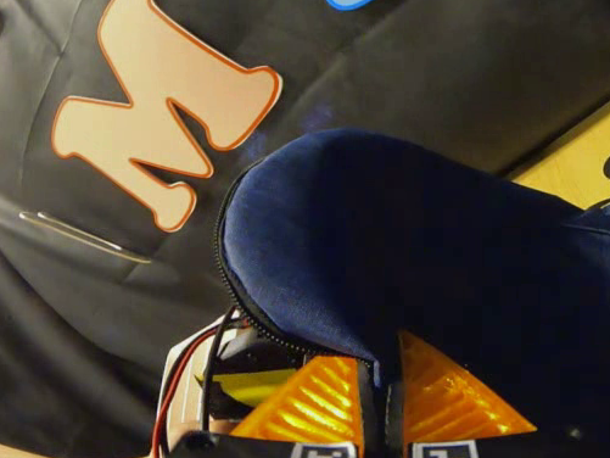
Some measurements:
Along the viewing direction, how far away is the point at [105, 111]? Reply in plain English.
The distance from the camera to the point at [105, 111] is 53.9cm.
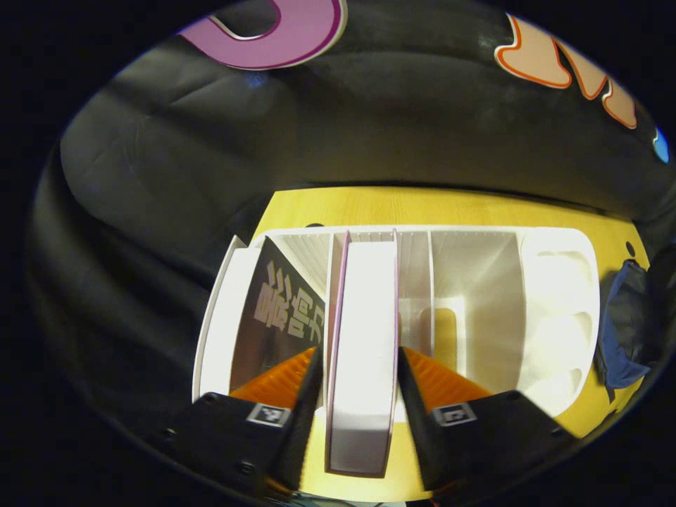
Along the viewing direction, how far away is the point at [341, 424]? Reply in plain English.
The distance from the camera to the point at [341, 424] is 9.2cm.
